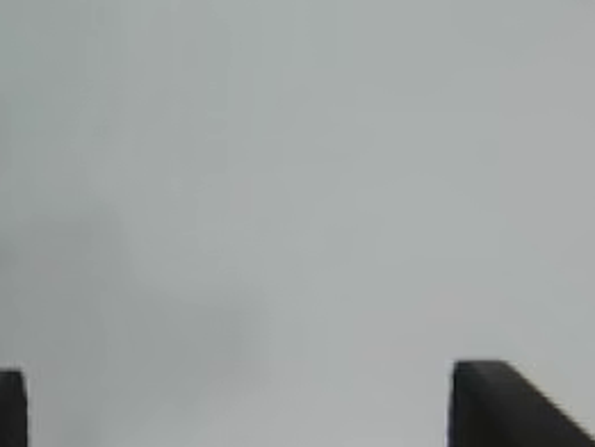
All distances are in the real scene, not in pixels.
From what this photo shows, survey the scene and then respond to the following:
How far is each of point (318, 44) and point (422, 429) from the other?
0.544 feet

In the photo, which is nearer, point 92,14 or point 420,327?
point 420,327

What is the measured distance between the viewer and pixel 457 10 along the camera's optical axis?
465 mm

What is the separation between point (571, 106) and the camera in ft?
1.426

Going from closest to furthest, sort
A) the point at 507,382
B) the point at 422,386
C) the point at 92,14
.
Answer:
1. the point at 507,382
2. the point at 422,386
3. the point at 92,14

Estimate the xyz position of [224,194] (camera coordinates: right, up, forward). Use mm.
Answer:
(-26, 10, 412)

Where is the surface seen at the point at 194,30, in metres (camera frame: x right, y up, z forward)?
(-0.041, 0.077, 0.460)

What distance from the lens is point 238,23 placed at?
46.3cm

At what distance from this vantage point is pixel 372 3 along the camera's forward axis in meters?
0.469

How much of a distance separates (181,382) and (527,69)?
18.1 cm

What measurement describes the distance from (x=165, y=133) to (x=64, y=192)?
4.4cm

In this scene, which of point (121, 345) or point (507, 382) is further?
point (121, 345)

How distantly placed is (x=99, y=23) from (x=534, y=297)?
7.98 inches

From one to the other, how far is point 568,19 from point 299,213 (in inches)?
5.54

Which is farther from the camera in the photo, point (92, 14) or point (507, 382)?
point (92, 14)

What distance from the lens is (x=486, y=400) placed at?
0.357ft

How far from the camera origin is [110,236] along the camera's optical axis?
0.401m

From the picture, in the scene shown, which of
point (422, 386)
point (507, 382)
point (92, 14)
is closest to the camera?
point (507, 382)

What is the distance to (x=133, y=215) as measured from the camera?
0.406 metres

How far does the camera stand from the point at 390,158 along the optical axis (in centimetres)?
42.1

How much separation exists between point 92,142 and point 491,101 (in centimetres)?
14.8

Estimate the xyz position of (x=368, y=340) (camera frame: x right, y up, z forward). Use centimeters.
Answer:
(2.2, -3.7, 37.7)

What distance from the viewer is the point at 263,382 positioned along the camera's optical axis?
36.8 centimetres
